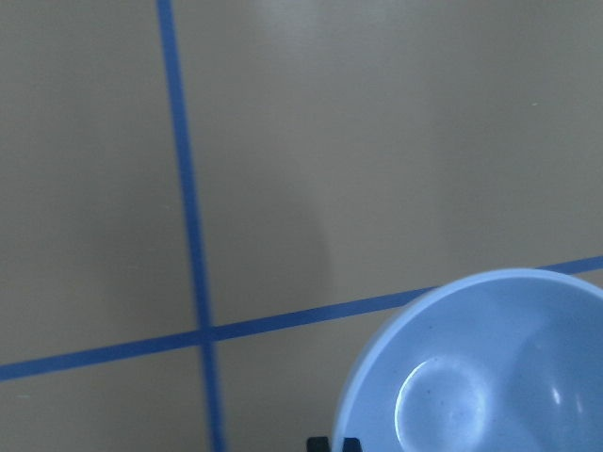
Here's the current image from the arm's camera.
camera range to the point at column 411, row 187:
296 millimeters
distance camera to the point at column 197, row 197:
271 millimeters
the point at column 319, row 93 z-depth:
288 millimeters
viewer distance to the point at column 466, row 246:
301 millimeters
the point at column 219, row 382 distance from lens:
268 millimeters
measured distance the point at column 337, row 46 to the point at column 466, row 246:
161 millimeters
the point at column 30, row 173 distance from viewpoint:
255 millimeters
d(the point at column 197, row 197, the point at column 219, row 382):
115 millimeters
